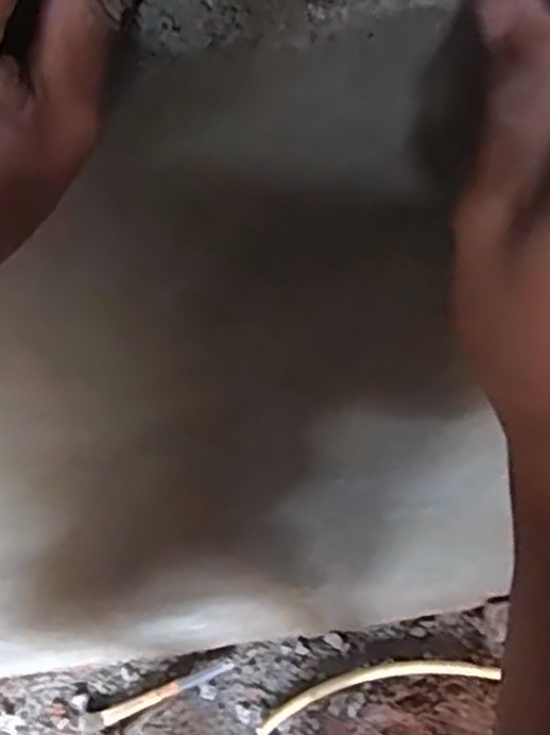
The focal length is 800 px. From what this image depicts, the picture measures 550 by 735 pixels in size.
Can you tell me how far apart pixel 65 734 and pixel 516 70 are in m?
1.286

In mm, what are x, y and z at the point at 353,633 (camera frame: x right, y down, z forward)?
(129, 441, 1315)

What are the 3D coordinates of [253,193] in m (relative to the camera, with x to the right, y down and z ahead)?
(-0.009, -0.069, 0.324)

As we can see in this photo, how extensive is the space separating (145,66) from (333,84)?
0.064m

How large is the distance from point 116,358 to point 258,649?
3.304 ft

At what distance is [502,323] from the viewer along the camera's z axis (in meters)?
0.224

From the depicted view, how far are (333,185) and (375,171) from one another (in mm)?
17

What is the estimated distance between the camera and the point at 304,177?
12.51 inches

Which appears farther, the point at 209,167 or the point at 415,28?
the point at 209,167

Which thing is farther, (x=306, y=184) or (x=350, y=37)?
(x=306, y=184)

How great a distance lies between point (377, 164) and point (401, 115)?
0.023 metres

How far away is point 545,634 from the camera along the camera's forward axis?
25.6 centimetres

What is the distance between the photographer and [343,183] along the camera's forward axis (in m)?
0.326

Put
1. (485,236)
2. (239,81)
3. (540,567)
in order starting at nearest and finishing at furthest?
(485,236), (540,567), (239,81)

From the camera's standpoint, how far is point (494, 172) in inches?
9.01

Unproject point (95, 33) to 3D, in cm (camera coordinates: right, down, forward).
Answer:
(-5.2, -9.7, 23.8)

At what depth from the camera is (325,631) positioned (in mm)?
1322

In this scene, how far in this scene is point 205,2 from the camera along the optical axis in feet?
0.863

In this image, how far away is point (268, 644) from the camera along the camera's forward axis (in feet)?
4.324

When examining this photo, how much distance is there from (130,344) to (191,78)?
169 millimetres

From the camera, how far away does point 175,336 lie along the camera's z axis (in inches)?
16.26

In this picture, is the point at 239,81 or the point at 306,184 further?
the point at 306,184

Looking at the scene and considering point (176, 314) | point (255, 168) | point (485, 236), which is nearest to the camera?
point (485, 236)
